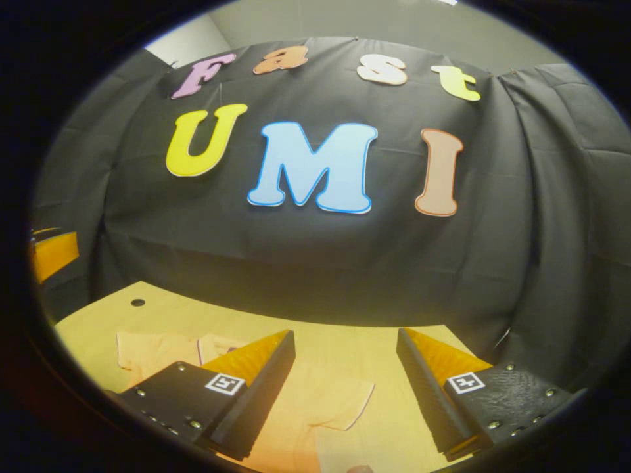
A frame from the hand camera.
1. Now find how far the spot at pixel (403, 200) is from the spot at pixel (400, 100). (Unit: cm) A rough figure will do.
40 centimetres
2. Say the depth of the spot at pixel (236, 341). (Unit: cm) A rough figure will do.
41 centimetres
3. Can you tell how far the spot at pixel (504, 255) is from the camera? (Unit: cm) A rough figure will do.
47 centimetres
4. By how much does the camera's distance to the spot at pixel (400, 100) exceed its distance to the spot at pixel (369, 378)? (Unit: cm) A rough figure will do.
18 centimetres
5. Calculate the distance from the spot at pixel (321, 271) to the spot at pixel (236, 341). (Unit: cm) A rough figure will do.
31 centimetres
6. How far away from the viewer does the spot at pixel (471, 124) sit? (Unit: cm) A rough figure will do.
47 centimetres
